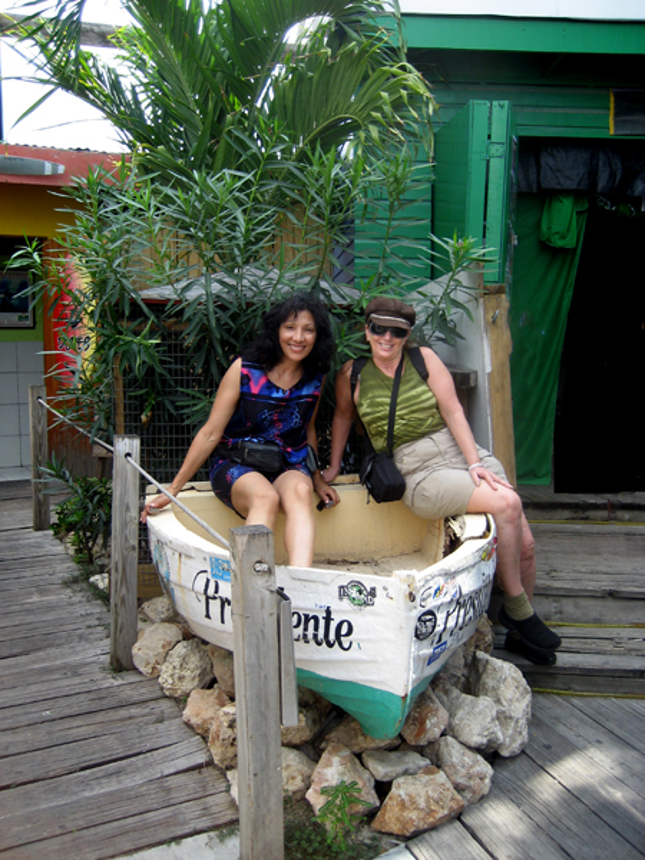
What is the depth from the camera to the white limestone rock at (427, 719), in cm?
275.0
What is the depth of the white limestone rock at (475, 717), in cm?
284.6
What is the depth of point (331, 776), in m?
2.56
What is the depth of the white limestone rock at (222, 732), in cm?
272.9
